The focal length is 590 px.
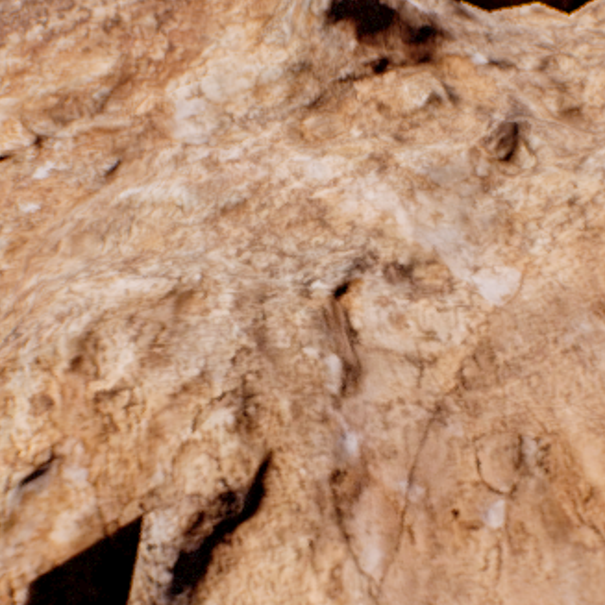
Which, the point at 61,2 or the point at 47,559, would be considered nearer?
the point at 47,559

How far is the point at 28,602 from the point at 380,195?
43.4 ft

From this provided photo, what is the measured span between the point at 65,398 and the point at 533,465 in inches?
404

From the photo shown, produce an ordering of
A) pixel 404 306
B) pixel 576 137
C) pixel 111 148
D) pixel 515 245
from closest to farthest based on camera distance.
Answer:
pixel 404 306
pixel 515 245
pixel 576 137
pixel 111 148

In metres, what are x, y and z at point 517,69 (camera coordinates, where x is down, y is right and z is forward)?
(-9.13, 8.64, 23.86)

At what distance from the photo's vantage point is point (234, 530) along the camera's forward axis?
11509 mm

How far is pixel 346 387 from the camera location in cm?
1308

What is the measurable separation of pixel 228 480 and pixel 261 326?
367 centimetres

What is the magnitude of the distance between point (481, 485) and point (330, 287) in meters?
6.19

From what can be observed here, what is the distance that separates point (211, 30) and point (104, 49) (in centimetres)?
422

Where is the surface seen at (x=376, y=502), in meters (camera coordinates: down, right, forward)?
(4.12, 1.53, 11.63)

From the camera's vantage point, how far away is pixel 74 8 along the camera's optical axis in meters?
26.6

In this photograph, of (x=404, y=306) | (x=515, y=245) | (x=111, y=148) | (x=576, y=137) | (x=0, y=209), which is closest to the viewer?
(x=404, y=306)

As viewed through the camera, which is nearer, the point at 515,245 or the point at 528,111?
the point at 515,245

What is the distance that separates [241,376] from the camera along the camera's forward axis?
12.8 meters

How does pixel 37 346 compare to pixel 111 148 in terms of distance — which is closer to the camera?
pixel 37 346

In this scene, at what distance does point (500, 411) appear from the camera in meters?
13.2

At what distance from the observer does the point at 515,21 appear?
28.3m

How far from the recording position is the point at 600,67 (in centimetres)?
2304

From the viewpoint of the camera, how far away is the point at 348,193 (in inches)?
715

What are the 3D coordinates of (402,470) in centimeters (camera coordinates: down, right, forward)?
(364, 217, 1221)

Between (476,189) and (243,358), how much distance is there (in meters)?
9.43

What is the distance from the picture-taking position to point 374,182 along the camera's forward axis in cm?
1834
